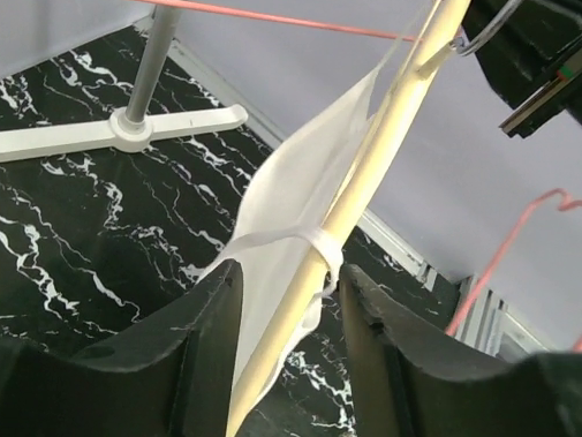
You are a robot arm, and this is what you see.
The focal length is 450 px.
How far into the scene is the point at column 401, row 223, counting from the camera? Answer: 843 millimetres
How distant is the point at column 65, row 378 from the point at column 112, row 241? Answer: 541 millimetres
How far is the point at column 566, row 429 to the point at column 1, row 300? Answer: 538 millimetres
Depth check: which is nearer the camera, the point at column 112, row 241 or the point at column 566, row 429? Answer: the point at column 566, row 429
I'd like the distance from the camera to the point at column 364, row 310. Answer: 99 millimetres
